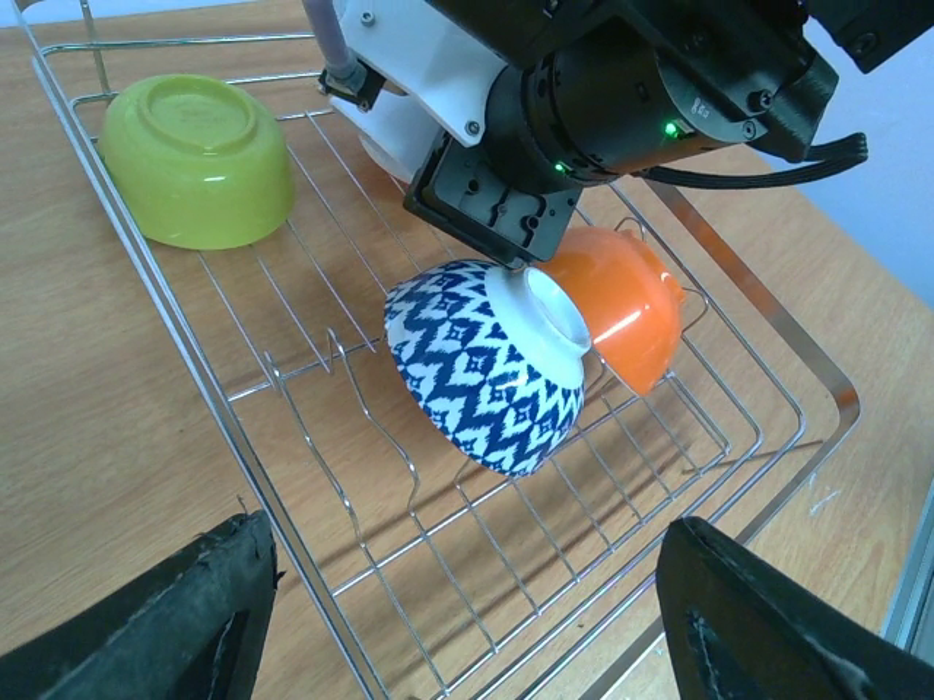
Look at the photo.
The patterned bowl seen at x=488, y=339 is the target; the vertical direction the lime green bowl seen at x=193, y=152 needs to travel in the image is down.
Looking at the image, the lime green bowl seen at x=193, y=152 is positioned relative to the orange bowl seen at x=623, y=290 in this vertical direction: up.
From the camera's view, relative to the lime green bowl seen at x=193, y=152, the orange bowl seen at x=623, y=290 is on the right.
